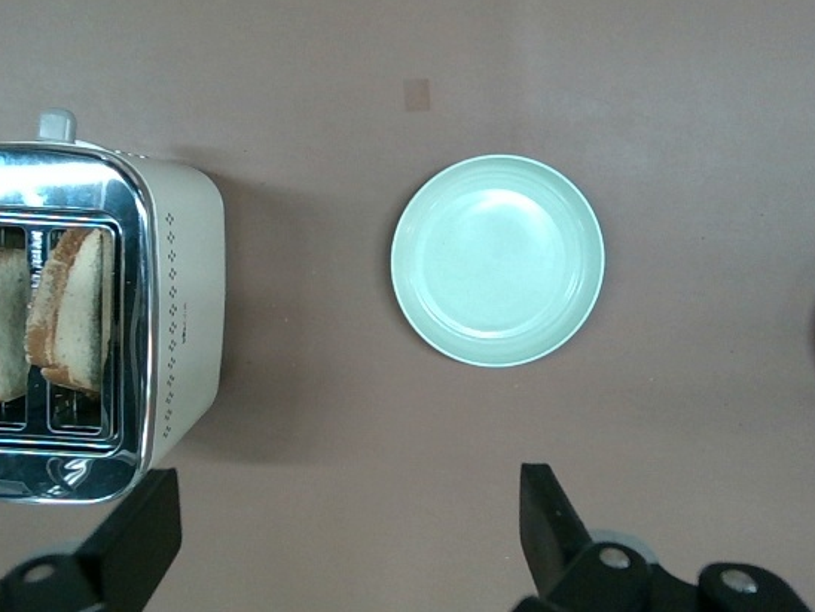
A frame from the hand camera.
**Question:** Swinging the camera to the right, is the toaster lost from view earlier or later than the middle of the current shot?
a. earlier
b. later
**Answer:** a

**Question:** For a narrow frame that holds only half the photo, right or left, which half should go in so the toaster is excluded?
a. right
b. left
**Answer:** a

